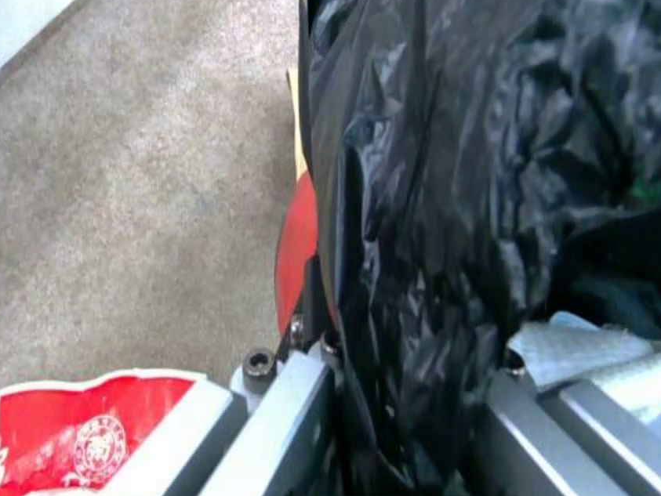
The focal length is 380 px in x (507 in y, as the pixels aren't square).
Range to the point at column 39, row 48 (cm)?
Somewhere near 44.2 centimetres.
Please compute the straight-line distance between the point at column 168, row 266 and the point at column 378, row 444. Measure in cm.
Approximately 37.7 centimetres.
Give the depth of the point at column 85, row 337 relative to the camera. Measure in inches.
Its depth is about 14.1 inches.
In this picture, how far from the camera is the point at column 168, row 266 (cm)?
Estimated at 40.7 centimetres.
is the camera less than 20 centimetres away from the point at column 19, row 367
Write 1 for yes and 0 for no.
0
